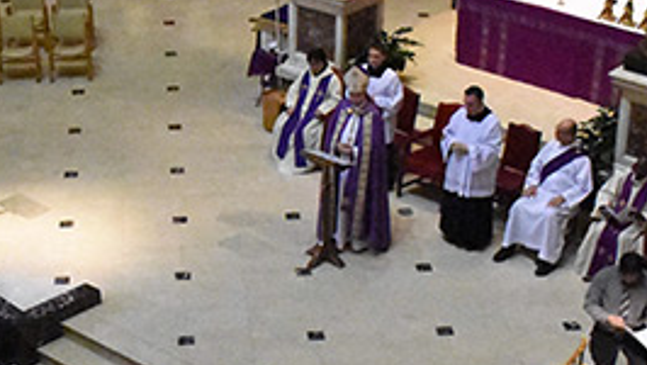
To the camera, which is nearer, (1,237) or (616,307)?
(616,307)

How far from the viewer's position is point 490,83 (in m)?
12.8

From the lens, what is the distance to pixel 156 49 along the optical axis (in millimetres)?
13935

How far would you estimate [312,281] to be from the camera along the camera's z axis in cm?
1010

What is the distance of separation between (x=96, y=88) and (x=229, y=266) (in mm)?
3451

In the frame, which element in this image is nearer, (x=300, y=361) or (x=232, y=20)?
(x=300, y=361)

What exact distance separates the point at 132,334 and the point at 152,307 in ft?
1.20

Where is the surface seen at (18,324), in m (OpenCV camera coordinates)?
(-1.89, 0.88, 9.35)

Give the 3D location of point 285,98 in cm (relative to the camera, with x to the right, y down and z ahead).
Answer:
(-30, -65, 1196)

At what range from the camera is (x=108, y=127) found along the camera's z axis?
488 inches

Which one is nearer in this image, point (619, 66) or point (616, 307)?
point (616, 307)

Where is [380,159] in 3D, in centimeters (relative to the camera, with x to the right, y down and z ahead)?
(37, -15, 1018)

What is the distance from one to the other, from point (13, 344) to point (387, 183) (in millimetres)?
3057

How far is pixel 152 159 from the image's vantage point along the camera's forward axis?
1182 centimetres

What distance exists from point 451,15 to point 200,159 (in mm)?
3578

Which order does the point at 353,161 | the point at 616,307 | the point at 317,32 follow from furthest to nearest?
the point at 317,32 → the point at 353,161 → the point at 616,307

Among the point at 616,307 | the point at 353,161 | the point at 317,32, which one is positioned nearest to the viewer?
the point at 616,307

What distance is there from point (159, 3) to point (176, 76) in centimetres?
196

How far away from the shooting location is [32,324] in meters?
9.40

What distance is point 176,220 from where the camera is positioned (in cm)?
1088

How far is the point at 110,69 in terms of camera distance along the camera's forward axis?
44.4 feet

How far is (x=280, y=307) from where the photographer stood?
32.1ft

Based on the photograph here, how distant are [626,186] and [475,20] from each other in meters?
3.54
